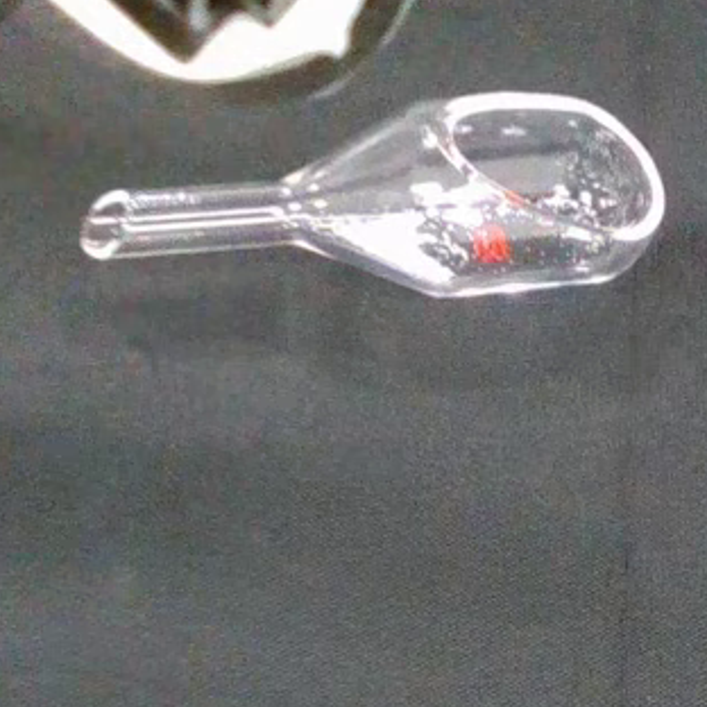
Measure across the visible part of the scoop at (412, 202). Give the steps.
Real size ≈ 11.0 cm
Endpoints: (79, 236), (661, 178)
Size in the image = sqrt((661 - 79)^2 + (236 - 178)^2) = 585 px
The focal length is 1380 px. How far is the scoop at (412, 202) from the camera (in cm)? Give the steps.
Distance from the camera = focal length * real size / size in the image = 1380 * 11.0 / 585 = 25.9 cm
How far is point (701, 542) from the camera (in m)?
0.257
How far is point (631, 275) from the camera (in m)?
0.281
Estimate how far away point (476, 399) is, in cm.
26.1
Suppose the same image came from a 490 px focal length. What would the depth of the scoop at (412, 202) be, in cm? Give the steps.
Distance from the camera = focal length * real size / size in the image = 490 * 11.0 / 585 = 9.2 cm
